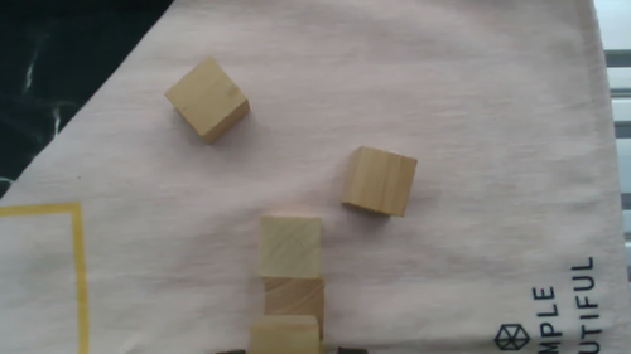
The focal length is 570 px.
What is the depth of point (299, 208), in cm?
30.8
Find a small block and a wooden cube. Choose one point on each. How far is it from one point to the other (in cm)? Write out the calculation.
Small block: at (294, 295), depth ≈ 27.9 cm
Wooden cube: at (289, 232), depth ≈ 28.0 cm
Difference across the image ≈ 3.1 cm
Depth difference = 28.0 - 27.9 = 0.1 cm
Total distance = √(difference across the image² + depth difference²) = √(3.1² + 0.1²) = 3.1 cm
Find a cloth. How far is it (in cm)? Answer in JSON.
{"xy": [441, 71], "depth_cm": 31.2}
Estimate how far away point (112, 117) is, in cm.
30.7
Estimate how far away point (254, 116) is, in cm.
30.9
